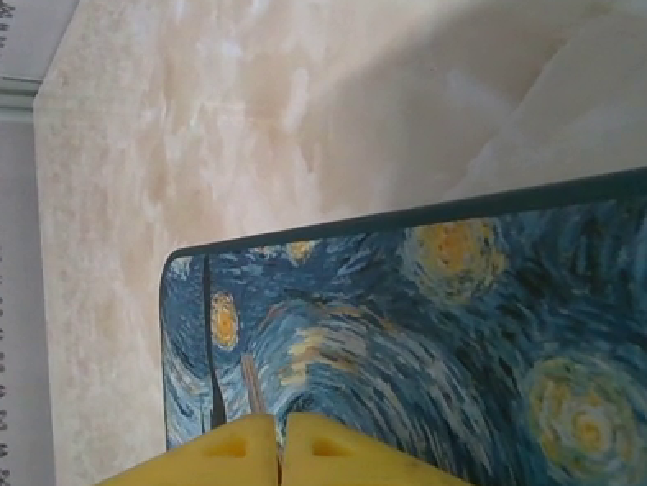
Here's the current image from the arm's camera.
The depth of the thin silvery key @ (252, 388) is 131 mm.
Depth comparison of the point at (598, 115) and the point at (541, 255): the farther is the point at (598, 115).
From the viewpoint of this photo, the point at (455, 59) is 184 mm away.
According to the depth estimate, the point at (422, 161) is 196 mm from the camera.
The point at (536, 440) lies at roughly 81 mm from the camera.
